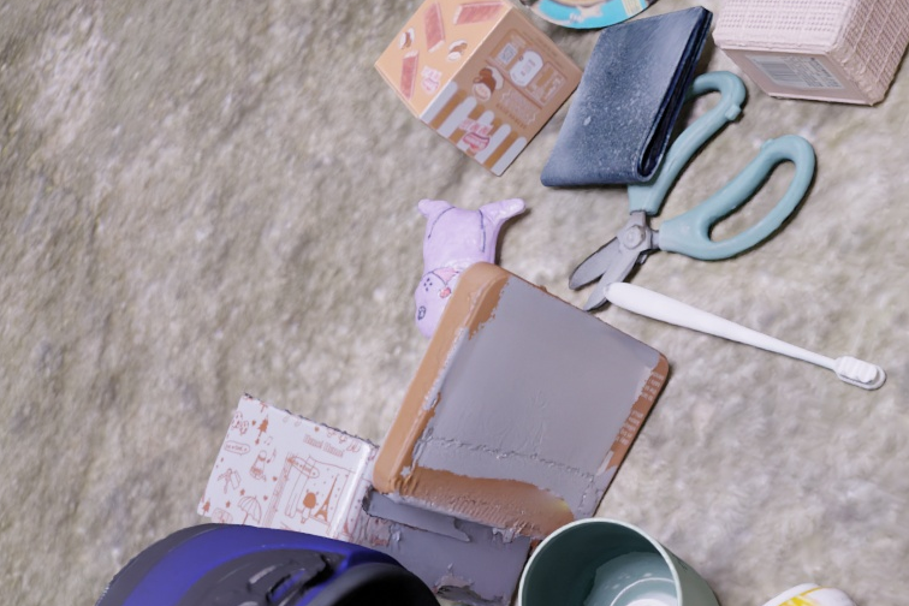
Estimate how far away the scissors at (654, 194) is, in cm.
69.2
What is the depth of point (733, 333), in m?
0.62
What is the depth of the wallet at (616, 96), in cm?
71.6
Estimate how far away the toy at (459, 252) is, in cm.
76.8
